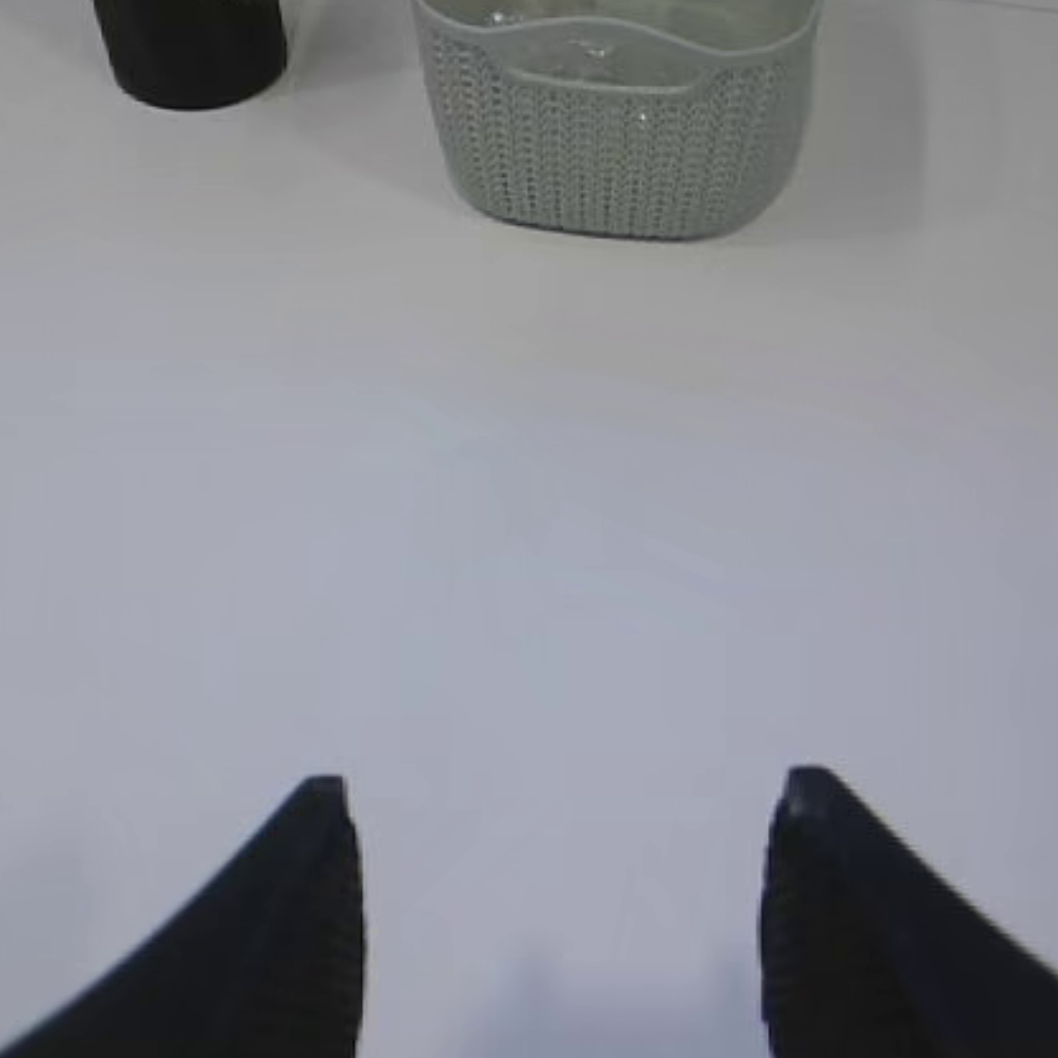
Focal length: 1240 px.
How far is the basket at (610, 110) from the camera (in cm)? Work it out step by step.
Real size ≈ 14.2 cm
Opposite edges: (435, 111), (805, 111)
Size in pixels = 805 - 435 = 370 px
Depth = focal length * real size / size in pixels = 1240 * 14.2 / 370 = 47.6 cm
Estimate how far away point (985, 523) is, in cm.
41.8
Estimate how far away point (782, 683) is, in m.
0.379
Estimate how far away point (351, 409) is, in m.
0.444
